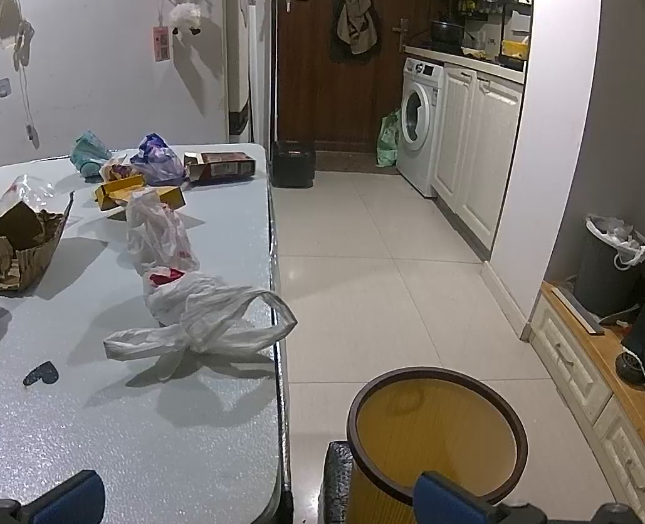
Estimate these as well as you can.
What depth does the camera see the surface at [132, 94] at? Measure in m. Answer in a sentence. By my estimate, the surface at [132, 94] is 1.21 m from the camera.
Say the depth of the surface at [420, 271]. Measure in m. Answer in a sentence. The range from the camera to the surface at [420, 271] is 2.06 m.
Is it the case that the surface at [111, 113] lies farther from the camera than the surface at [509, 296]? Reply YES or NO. NO
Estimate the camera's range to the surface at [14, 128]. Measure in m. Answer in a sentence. Along the camera's viewing axis, the surface at [14, 128] is 1.18 m out.
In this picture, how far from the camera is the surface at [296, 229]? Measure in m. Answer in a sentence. The z-distance from the camera to the surface at [296, 229] is 2.32 m.
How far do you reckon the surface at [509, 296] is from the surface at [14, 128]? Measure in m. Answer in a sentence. Measured in 3D, the distance from the surface at [509, 296] to the surface at [14, 128] is 1.88 m.
